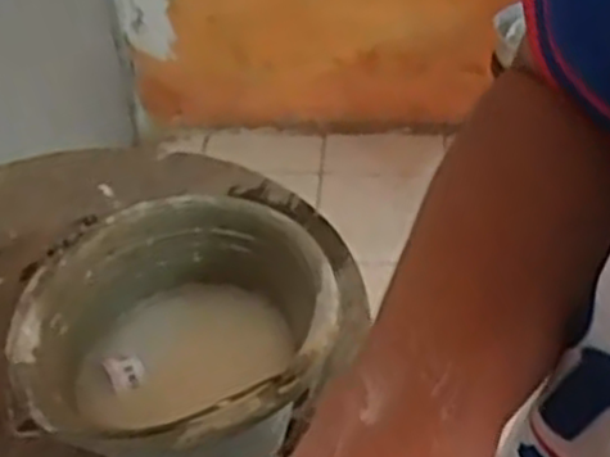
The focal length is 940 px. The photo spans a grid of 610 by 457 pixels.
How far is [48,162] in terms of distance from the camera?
114.5 centimetres

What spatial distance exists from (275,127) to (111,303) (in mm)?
1591

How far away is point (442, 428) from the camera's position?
26.7 centimetres

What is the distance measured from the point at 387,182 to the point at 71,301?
1.51m

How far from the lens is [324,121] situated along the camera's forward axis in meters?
2.37

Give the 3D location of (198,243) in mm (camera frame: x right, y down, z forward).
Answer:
(-95, 13, 842)

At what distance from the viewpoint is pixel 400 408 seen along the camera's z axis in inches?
10.75

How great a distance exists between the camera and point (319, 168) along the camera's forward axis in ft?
8.06

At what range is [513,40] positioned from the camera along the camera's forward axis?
1727 millimetres

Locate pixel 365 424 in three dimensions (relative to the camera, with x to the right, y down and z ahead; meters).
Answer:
(0.018, 0.057, 0.273)

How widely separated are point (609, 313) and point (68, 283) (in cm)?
56.3

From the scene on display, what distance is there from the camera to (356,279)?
37.51 inches

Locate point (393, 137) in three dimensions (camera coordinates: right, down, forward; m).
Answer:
(0.227, -0.232, 2.389)

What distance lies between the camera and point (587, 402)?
1.084ft

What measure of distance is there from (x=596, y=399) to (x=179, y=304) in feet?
1.82

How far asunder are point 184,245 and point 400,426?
0.59 m

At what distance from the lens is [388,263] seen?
2.10m
